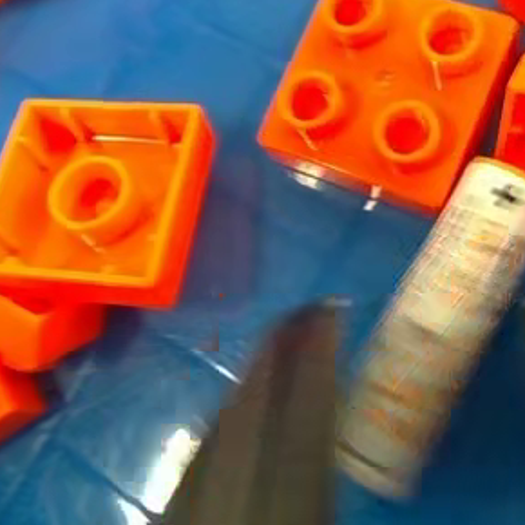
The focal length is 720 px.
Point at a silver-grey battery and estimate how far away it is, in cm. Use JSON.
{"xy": [453, 321], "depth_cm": 9.9}
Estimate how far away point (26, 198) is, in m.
0.12
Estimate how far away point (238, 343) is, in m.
0.12
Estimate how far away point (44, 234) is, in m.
0.12
